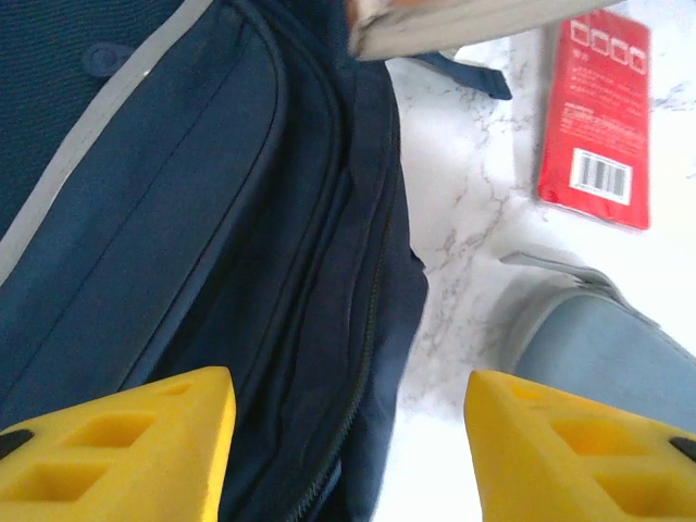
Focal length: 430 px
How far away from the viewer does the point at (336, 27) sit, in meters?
It's 0.159m away.
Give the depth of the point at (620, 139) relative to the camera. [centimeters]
Close to 27.1cm.
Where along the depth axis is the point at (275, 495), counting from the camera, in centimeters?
About 12.2cm from the camera.
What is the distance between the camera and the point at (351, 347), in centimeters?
12.5cm, roughly.
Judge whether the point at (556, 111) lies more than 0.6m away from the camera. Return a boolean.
false
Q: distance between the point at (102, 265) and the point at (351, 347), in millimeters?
Approximately 79mm.
